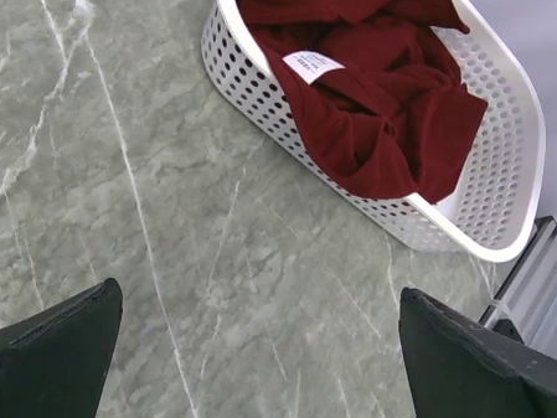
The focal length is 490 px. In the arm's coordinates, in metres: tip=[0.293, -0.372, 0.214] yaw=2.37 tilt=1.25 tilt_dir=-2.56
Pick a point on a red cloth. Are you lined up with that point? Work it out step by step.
Red cloth: pixel (387, 123)
Going straight down, the gripper lands at: (99, 343)
Offset right in the image ≈ 0.151 m
Offset up in the image ≈ 0.151 m
Image right, in the arm's axes = (cos(yaw), sin(yaw)) = (cos(2.37), sin(2.37)) = (-0.717, 0.697)
Image up, in the arm's axes = (-sin(yaw), cos(yaw)) = (-0.697, -0.717)
Move = offset right · image right + offset up · image up = 0.151 · (-0.717, 0.697) + 0.151 · (-0.697, -0.717) = (-0.214, -0.003) m
Target = tip + move = (0.293, -0.372) + (-0.214, -0.003) = (0.079, -0.375) m
Length of the move = √((-0.214)² + (-0.003)²) = 0.214 m
Lined up (within 0.02 m)? 0.214 ≥ 0.02, so no
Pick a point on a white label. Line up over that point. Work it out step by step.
White label: pixel (310, 65)
Going straight down, the gripper lands at: (99, 343)
Offset right in the image ≈ 0.092 m
Offset up in the image ≈ 0.182 m
Image right, in the arm's axes = (cos(yaw), sin(yaw)) = (cos(2.37), sin(2.37)) = (-0.717, 0.697)
Image up, in the arm's axes = (-sin(yaw), cos(yaw)) = (-0.697, -0.717)
Move = offset right · image right + offset up · image up = 0.092 · (-0.717, 0.697) + 0.182 · (-0.697, -0.717) = (-0.193, -0.066) m
Target = tip + move = (0.293, -0.372) + (-0.193, -0.066) = (0.100, -0.438) m
Length of the move = √((-0.193)² + (-0.066)²) = 0.204 m
Lined up before the move (within 0.02 m)? 0.204 ≥ 0.02, so no
